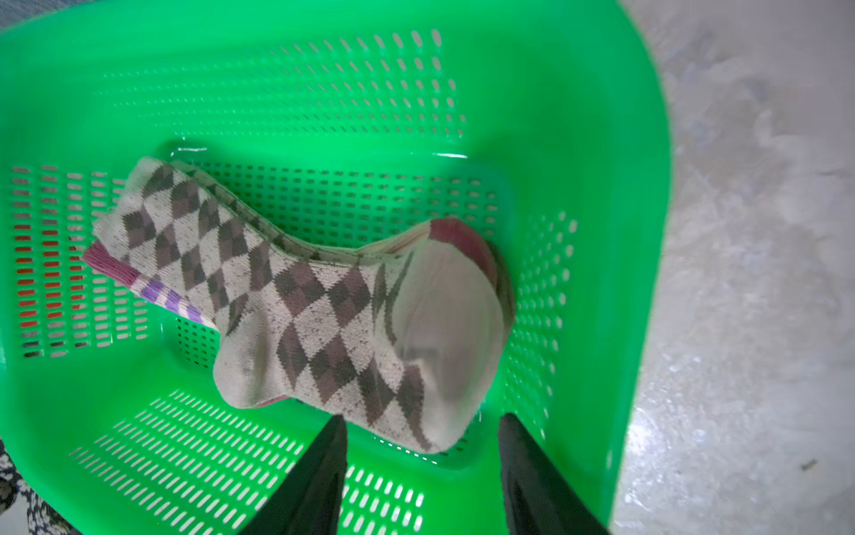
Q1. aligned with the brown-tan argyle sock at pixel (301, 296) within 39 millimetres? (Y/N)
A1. N

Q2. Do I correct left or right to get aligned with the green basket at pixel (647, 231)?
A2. Right

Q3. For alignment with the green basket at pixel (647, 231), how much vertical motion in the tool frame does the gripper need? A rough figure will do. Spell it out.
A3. Up by sixty-two millimetres

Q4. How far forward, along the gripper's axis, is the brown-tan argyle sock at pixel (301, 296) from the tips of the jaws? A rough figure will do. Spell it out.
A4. Eighty-three millimetres

